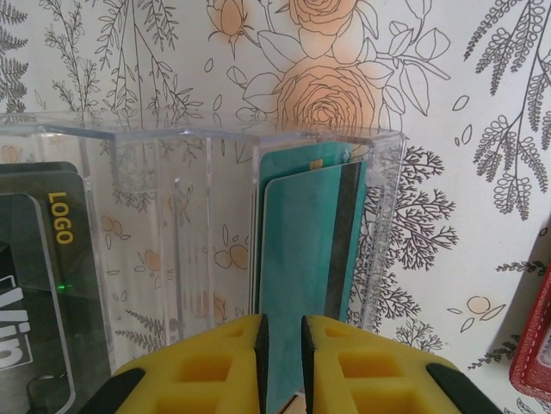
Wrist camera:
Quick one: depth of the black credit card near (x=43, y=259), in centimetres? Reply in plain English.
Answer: 9.2 centimetres or so.
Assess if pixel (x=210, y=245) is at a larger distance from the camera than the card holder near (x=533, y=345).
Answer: yes
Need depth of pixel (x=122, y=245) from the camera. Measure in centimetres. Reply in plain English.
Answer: It's about 19.8 centimetres away.
